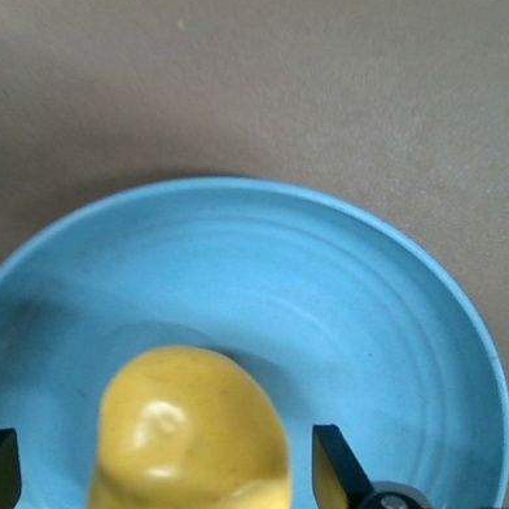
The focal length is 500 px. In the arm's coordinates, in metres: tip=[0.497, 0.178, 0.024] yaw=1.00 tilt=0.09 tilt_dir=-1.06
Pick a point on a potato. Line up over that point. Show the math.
Potato: at (187, 457)
Spot straight below the gripper: (168, 455)
Gap right in the image ≈ 0.009 m
Gap up in the image ≈ 0.013 m
Image right, in the arm's axes = (cos(yaw), sin(yaw)) = (cos(1.00), sin(1.00)) = (0.540, 0.841)
Image up, in the arm's axes = (-sin(yaw), cos(yaw)) = (-0.841, 0.540)
Move = gap right × image right + gap up × image up = 0.009 × (0.540, 0.841) + 0.013 × (-0.841, 0.540) = (-0.006, 0.015) m
Target = tip + move = (0.497, 0.178) + (-0.006, 0.015) = (0.491, 0.193) m
Length of the move = √((-0.006)² + 0.015²) = 0.016 m
Lined up before the move (within 0.02 m)? 0.016 < 0.02, so yes
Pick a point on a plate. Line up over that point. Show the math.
Plate: at (342, 311)
Spot straight below the gripper: (168, 455)
Gap right in the image ≈ 0.061 m
Gap up in the image ≈ 0.043 m
Image right, in the arm's axes = (cos(yaw), sin(yaw)) = (cos(1.00), sin(1.00)) = (0.540, 0.841)
Image up, in the arm's axes = (-sin(yaw), cos(yaw)) = (-0.841, 0.540)
Move = gap right × image right + gap up × image up = 0.061 × (0.540, 0.841) + 0.043 × (-0.841, 0.540) = (-0.003, 0.075) m
Target = tip + move = (0.497, 0.178) + (-0.003, 0.075) = (0.494, 0.253) m
Length of the move = √((-0.003)² + 0.075²) = 0.075 m
Lined up before the move (within 0.02 m)? 0.075 ≥ 0.02, so no
